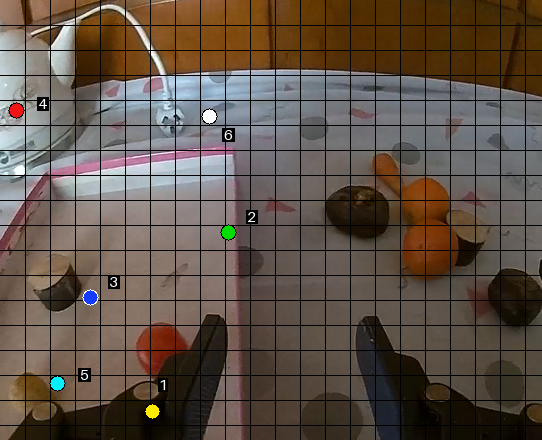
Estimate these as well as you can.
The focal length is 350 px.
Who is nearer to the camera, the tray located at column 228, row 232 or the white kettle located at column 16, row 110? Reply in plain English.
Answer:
Of the tray located at column 228, row 232 and the white kettle located at column 16, row 110, nearest the camera position is the tray.
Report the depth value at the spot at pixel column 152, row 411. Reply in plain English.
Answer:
The spot at pixel column 152, row 411 has a depth from the camera of 7.0 cm.
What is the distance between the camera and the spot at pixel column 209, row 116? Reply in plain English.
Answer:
The scene depth at the spot at pixel column 209, row 116 is 41.4 cm.
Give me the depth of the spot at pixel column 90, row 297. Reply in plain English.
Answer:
The z-distance from the camera to the spot at pixel column 90, row 297 is 21.1 cm.
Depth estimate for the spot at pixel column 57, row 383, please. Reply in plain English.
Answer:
By my estimate, the spot at pixel column 57, row 383 is 16.3 cm from the camera.
